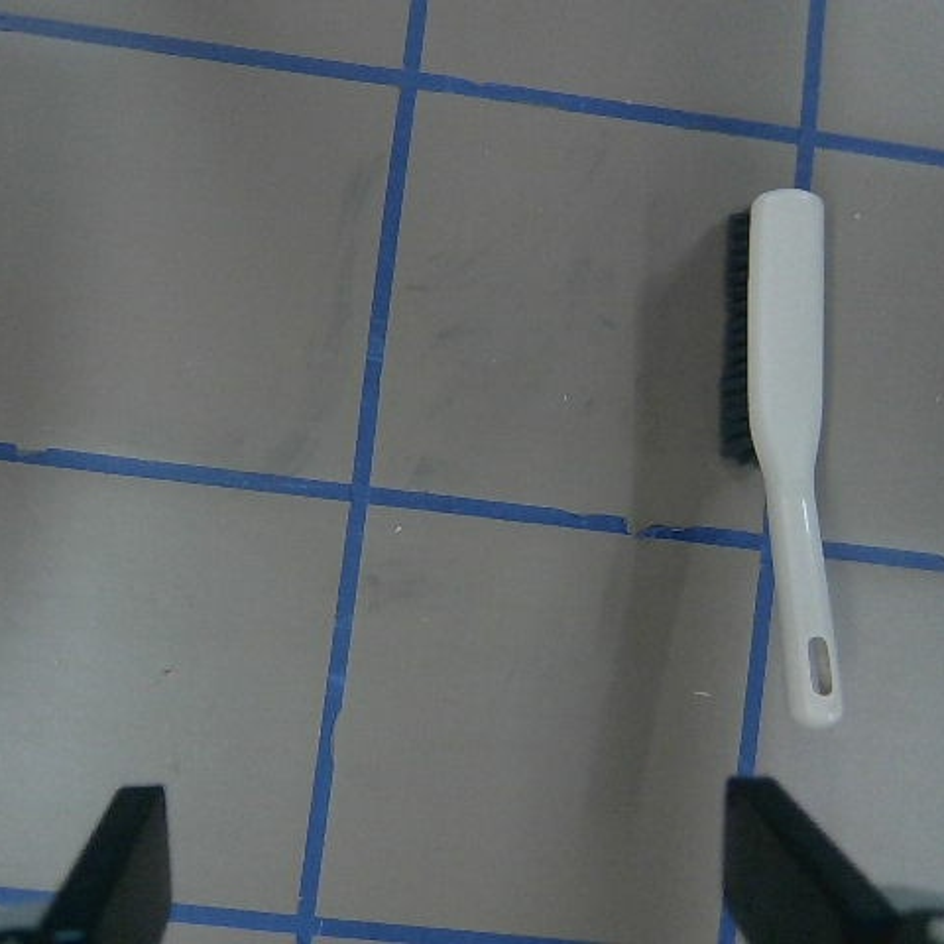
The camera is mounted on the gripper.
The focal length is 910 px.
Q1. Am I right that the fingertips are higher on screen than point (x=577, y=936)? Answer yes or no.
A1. Yes.

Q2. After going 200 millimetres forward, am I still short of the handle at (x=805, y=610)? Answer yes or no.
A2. yes

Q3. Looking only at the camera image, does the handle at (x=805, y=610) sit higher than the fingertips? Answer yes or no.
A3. Yes.

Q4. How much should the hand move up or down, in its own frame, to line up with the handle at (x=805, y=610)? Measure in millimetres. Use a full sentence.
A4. The up/down offset of the handle at (x=805, y=610) from the tool axis, in the gripper's own frame, is 39 millimetres down.

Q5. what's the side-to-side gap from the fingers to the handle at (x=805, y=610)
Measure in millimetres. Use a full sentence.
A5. In the left-right direction, the handle at (x=805, y=610) is displaced from the claw by 203 millimetres right.

